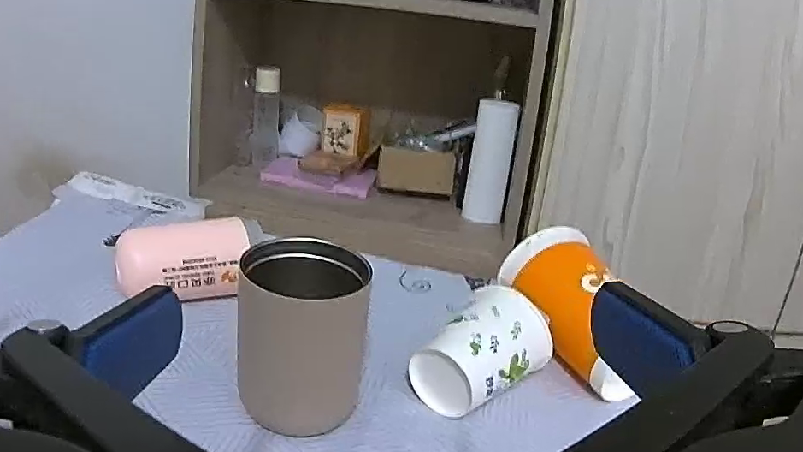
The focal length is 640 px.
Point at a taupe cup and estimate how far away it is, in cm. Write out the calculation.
Position in the image: (295, 269)
Opposite edges: (237, 333), (364, 341)
Size in pixels = sqrt((364 - 237)^2 + (341 - 333)^2) = 127 px
True size ≈ 7.2 cm
Depth = focal length * true size / size in pixels = 640 * 7.2 / 127 = 36.3 cm
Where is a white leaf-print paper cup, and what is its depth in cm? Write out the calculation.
Position in the image: (494, 342)
Opposite edges: (429, 408), (534, 306)
Size in pixels = sqrt((534 - 429)^2 + (408 - 306)^2) = 146 px
True size ≈ 9.7 cm
Depth = focal length * true size / size in pixels = 640 * 9.7 / 146 = 42.5 cm
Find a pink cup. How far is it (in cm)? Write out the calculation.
Position in the image: (195, 257)
Opposite edges: (179, 223), (187, 301)
Size in pixels = sqrt((187 - 179)^2 + (301 - 223)^2) = 78 px
True size ≈ 6.0 cm
Depth = focal length * true size / size in pixels = 640 * 6.0 / 78 = 49.2 cm
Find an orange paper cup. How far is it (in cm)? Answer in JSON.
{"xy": [556, 269], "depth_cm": 46.8}
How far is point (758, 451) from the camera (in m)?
0.05
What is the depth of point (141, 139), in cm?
133.4
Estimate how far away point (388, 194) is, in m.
0.99
